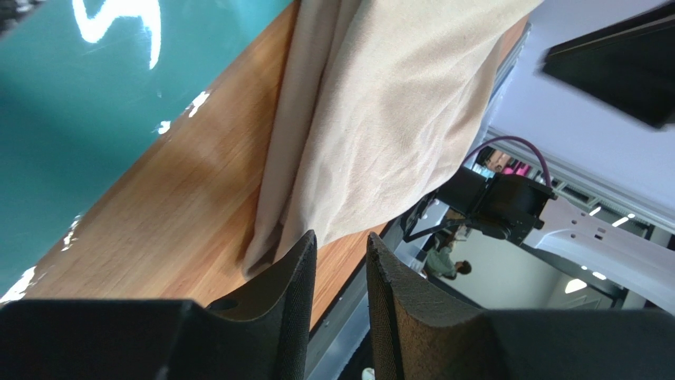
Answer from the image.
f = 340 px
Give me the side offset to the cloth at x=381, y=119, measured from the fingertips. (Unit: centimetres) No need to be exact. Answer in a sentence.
The left/right displacement of the cloth at x=381, y=119 relative to the tool tip is 2 cm to the right.
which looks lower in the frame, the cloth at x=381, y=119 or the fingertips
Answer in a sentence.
In the frame, the fingertips appear lower than the cloth at x=381, y=119.
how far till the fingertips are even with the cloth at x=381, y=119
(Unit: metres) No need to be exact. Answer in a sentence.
In the pointing direction, the distance still to close between the jaws and the cloth at x=381, y=119 is 0.06 m.
